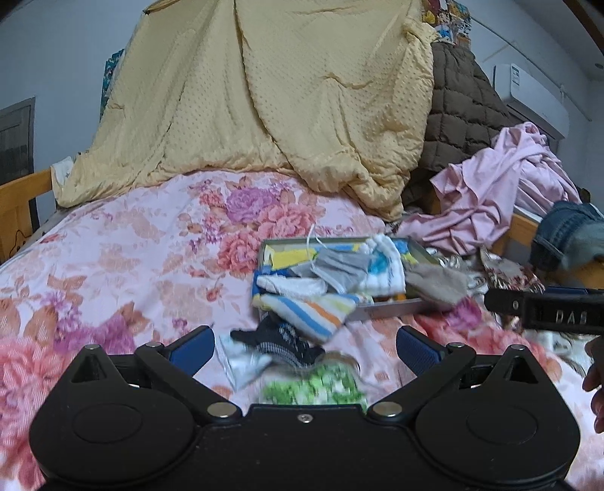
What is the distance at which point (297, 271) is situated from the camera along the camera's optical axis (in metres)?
0.498

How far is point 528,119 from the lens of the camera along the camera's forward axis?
117.6cm

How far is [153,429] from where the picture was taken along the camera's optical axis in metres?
0.047

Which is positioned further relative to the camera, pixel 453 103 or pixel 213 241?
pixel 453 103

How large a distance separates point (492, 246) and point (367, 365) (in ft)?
1.528

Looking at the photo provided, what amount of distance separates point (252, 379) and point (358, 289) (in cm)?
21.5

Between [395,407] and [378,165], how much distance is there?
2.533ft

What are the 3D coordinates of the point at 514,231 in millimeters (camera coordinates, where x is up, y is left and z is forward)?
(65, -473, 510)

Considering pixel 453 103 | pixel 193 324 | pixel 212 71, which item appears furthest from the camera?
pixel 212 71

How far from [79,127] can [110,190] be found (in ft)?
2.469

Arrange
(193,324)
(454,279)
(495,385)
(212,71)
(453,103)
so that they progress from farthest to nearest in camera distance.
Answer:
(212,71)
(453,103)
(454,279)
(193,324)
(495,385)

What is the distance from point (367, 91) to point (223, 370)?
37.74 inches

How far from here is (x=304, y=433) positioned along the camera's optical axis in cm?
5.3

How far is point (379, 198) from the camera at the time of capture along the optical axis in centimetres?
73.7

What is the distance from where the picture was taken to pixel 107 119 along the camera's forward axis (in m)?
0.763

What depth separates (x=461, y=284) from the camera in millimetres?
419

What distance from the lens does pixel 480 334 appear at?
35.5 centimetres

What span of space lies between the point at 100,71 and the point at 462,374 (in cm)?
150.8

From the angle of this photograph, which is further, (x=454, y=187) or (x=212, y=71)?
(x=212, y=71)

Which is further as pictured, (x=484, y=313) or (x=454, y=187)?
(x=454, y=187)

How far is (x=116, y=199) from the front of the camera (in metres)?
0.533

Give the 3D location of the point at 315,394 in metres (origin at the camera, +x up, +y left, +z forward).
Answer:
(-0.129, -0.010, 0.251)

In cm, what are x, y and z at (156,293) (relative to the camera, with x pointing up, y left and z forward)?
(-5.0, 22.6, 38.6)
